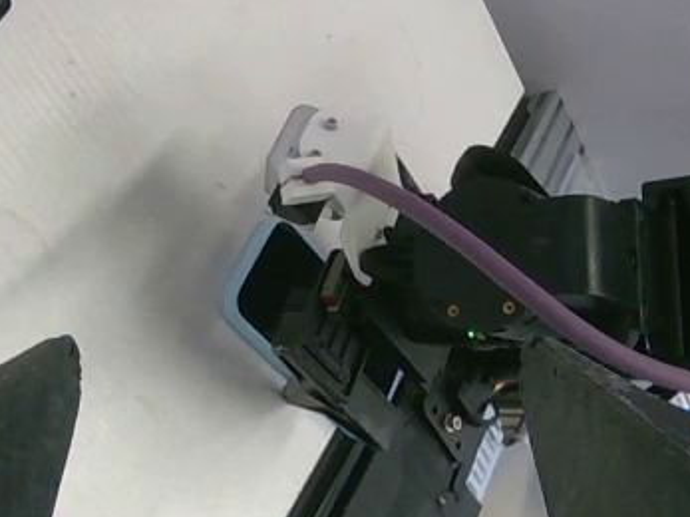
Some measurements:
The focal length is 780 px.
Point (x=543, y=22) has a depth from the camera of 29.9 inches.
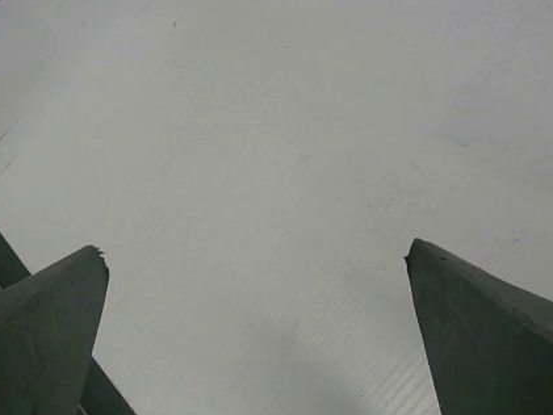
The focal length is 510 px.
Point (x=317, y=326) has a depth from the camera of 13.8 inches.
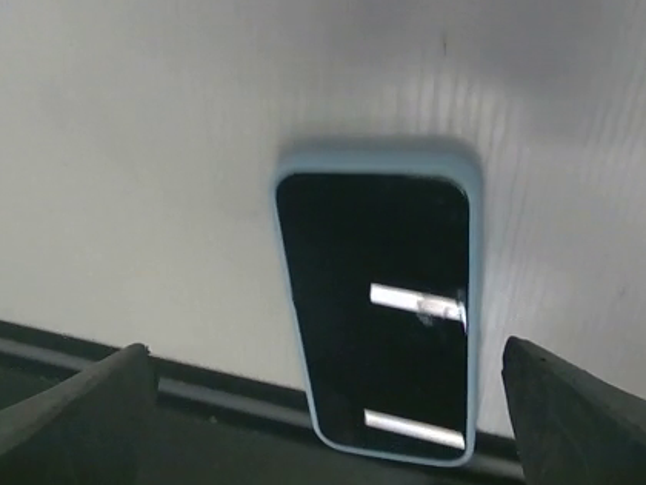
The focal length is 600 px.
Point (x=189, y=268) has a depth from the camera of 10.4 inches.
